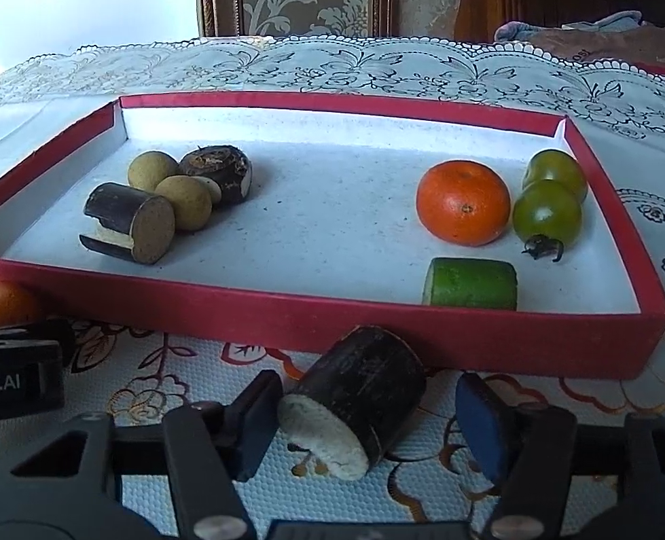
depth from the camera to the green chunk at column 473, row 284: 165 millimeters.
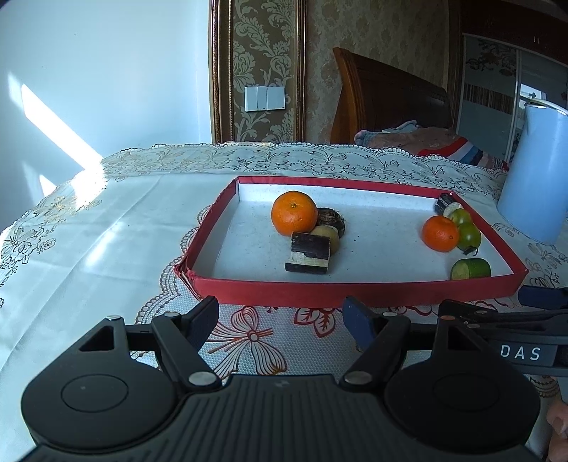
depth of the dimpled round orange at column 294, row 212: 236 millimeters.
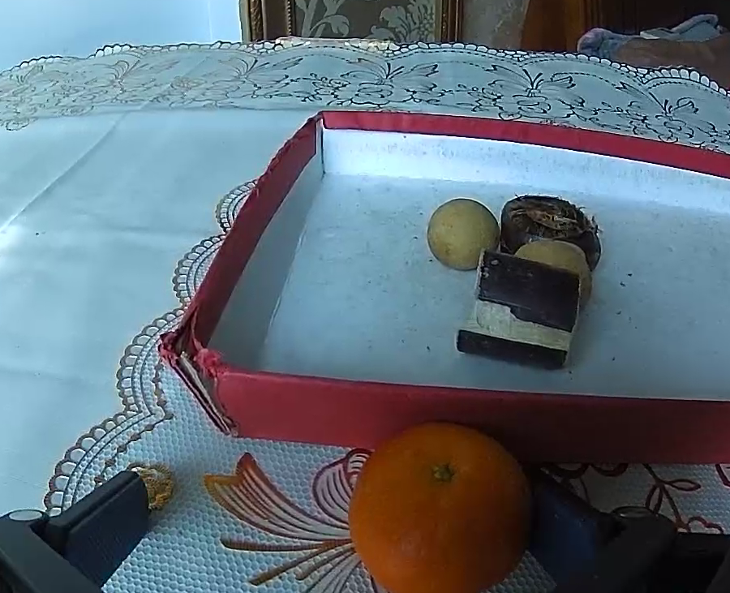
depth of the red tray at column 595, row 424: 150 millimeters.
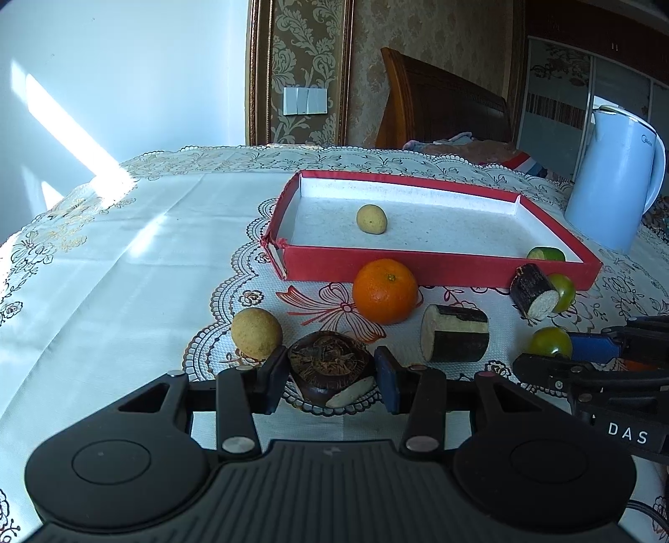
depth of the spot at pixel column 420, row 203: 387 millimeters.
